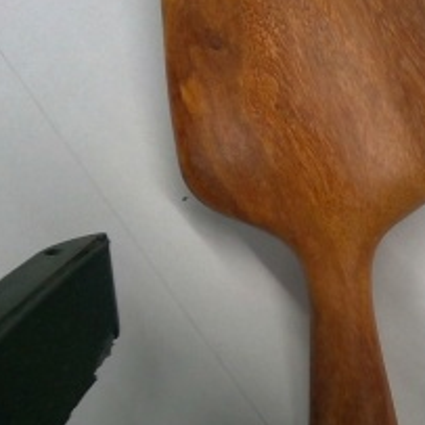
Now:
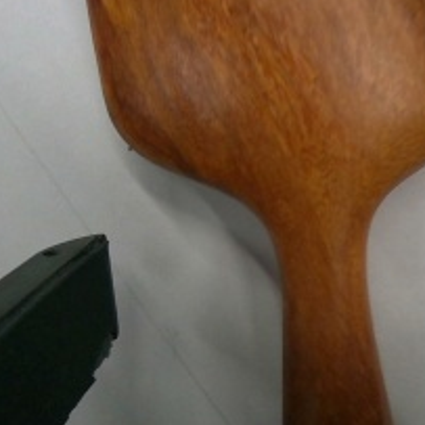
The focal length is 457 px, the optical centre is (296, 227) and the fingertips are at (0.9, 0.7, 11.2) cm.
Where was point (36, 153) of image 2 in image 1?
[109, 202]
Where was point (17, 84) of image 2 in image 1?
[96, 150]
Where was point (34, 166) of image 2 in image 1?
[107, 212]
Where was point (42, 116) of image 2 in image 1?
[115, 174]
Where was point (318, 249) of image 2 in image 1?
[337, 272]
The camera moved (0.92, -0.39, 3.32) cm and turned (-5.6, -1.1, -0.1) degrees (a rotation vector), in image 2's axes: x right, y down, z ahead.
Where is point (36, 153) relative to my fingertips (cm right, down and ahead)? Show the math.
Match in image 1: (109, 202)
Lens distortion: small
With the camera's turn undone = (109, 202) rotated by (5.6, 1.1, 0.1) degrees = (117, 157)
Parallax in x = 117 - 36 = 81 px
Pixels from centre = 117 - 296 = -179 px
Depth = (focal length * move right - pixels from centre * move ahead) / parallax = (457 * 0.92 - (-179) * 3.32) / 81 = (420.44 - (-594.28)) / 81 = 1014.72 / 81 = 12.5 cm
Right of the camera = (x - centre x) * depth / focal length = (36 - 296) * 12.5 / 457 = -7.1 cm
Down from the camera = (y - centre y) * depth / focal length = (153 - 227) * 12.5 / 457 = -2.0 cm
From the fingertips = (right, down, depth) - fingertips = (-7.1, -2.0, 12.5) - (0.9, 0.7, 11.2) = (-8.0, -2.7, 1.3) cm
Would closing now pinch that exact spot? no
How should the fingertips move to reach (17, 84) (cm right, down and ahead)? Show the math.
Match in image 1: (96, 150)
Lens distortion: small
With the camera's turn undone = (96, 150) rotated by (5.6, 1.1, 0.1) degrees = (102, 104)
Parallax in x = 102 - 17 = 85 px
Pixels from centre = 102 - 296 = -194 px
Depth = (focal length * move right - pixels from centre * move ahead) / parallax = (457 * 0.92 - (-194) * 3.32) / 85 = (420.44 - (-644.08)) / 85 = 1064.52 / 85 = 12.5 cm
Right of the camera = (x - centre x) * depth / focal length = (17 - 296) * 12.5 / 457 = -7.6 cm
Down from the camera = (y - centre y) * depth / focal length = (84 - 227) * 12.5 / 457 = -3.9 cm
From the fingertips = (right, down, depth) - fingertips = (-7.6, -3.9, 12.5) - (0.9, 0.7, 11.2) = (-8.5, -4.6, 1.3) cm
Would closing now pinch that exact spot? no
